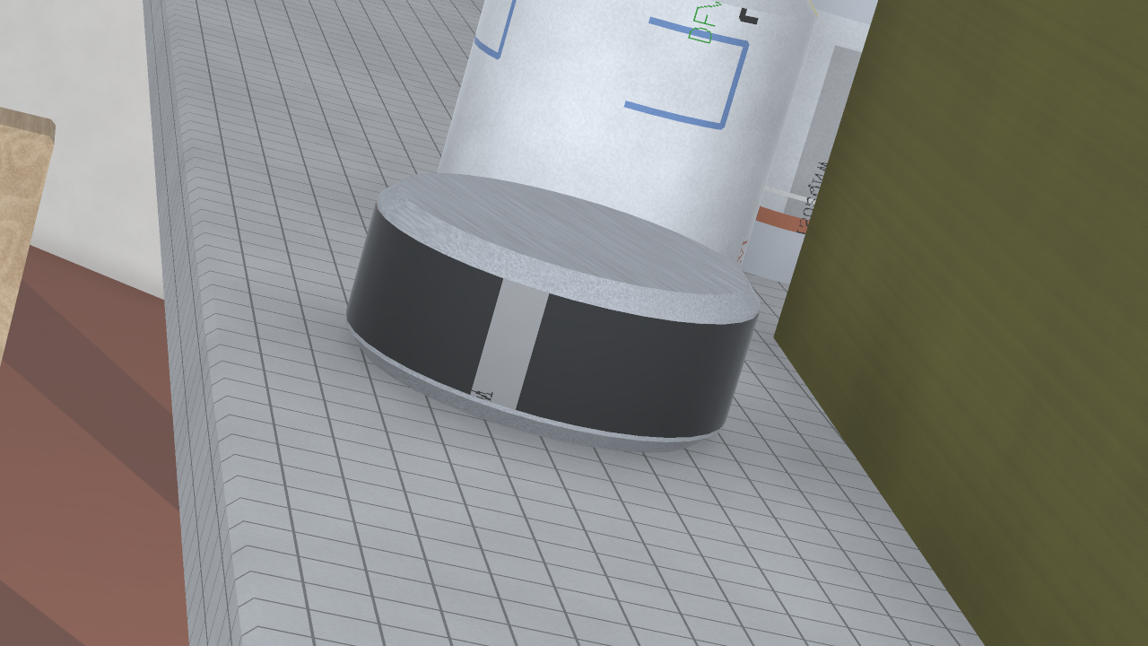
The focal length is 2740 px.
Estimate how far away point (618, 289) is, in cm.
54.9
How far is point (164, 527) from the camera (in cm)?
300.4
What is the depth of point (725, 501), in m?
0.55
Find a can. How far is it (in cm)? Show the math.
Pixel: (551, 313)
Endpoints: (360, 259), (741, 370)
Size in the image = sqrt((741 - 360)^2 + (370 - 259)^2) = 397 px
Physical size ≈ 8.3 cm
Depth = focal length * physical size / size in the image = 2740 * 8.3 / 397 = 57.3 cm
